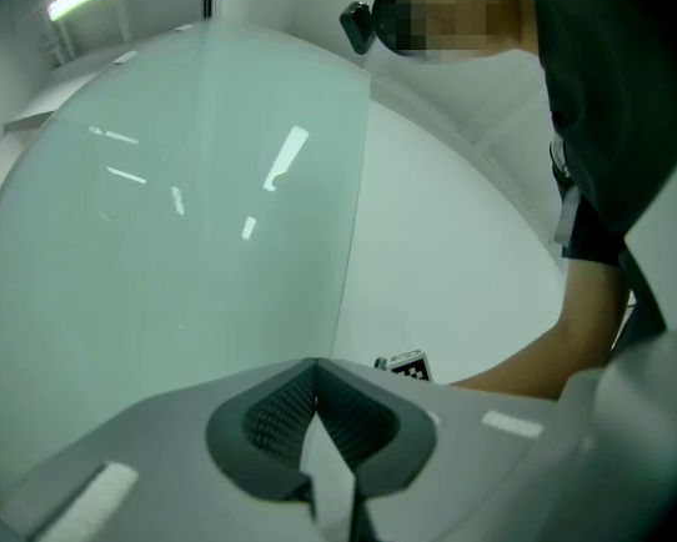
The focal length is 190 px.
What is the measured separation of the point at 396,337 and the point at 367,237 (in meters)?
0.301

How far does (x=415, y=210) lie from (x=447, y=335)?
45.0 centimetres

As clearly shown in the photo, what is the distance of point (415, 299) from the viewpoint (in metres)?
0.567

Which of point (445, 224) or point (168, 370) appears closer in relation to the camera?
point (168, 370)

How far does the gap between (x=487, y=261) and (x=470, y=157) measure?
2.240 ft

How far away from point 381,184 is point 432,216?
23.7cm

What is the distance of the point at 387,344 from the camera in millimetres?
503

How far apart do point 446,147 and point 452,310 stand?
2.875 feet

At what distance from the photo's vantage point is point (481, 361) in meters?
0.634

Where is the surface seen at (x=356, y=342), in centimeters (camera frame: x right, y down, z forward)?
(4.9, 18.7, 47.5)

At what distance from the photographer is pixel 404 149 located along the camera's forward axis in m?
0.723

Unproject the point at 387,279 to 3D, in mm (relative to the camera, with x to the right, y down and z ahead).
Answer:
(144, 24, 546)

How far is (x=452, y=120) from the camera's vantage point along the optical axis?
0.834m

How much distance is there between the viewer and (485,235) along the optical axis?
2.630ft

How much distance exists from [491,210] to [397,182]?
68.2 cm

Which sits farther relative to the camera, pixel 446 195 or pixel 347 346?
pixel 446 195

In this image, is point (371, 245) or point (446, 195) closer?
point (371, 245)

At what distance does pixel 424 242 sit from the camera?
0.629 metres

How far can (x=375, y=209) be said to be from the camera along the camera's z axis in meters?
0.587

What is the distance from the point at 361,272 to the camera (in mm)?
523

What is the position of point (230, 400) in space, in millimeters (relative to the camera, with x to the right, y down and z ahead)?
(-43, 54, 62)
